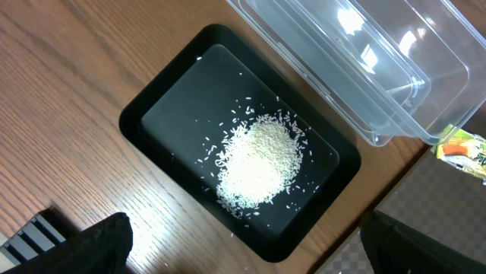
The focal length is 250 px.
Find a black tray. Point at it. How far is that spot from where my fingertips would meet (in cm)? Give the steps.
Where the fingertips would meet: at (242, 225), depth ≈ 9.5 cm
Black tray: at (216, 74), depth ≈ 34.8 cm
Ahead = object depth - fingertip depth = 34.8 - 9.5 = 25.3 cm
Right of the fingertips ≈ -3.9 cm
Down from the fingertips ≈ -12.2 cm
Distance = √(ahead² + right² + down²) = √(25.3² + (-3.9)² + (-12.2)²) = 28.4 cm
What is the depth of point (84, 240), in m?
0.070
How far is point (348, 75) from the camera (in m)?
0.285
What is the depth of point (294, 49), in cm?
35.4
